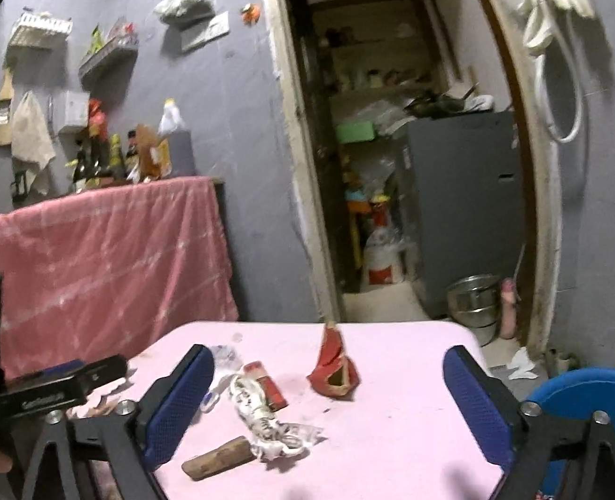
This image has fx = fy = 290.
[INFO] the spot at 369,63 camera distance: 68.7 in.
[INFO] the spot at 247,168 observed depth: 30.8 in.
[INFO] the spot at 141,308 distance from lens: 17.4 in.
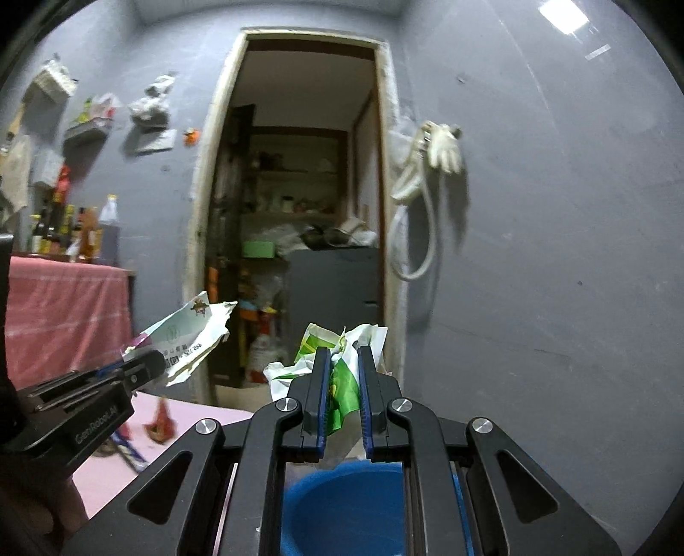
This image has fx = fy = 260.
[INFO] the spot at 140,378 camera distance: 4.8 in.
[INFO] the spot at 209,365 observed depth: 34.5 in.
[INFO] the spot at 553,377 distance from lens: 15.0 in.
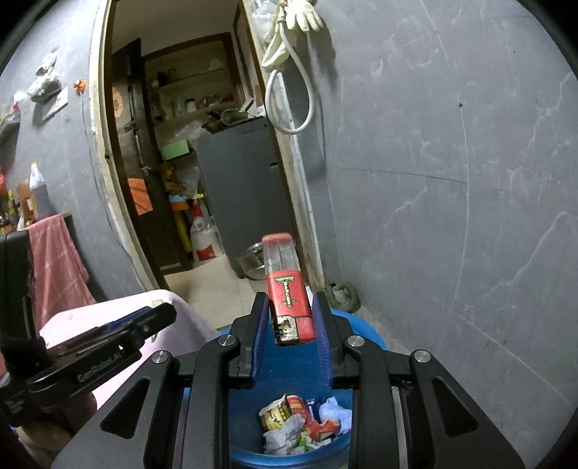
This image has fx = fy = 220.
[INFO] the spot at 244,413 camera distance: 13.1 in.
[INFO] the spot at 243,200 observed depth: 46.3 in.
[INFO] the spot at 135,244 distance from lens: 29.2 in.
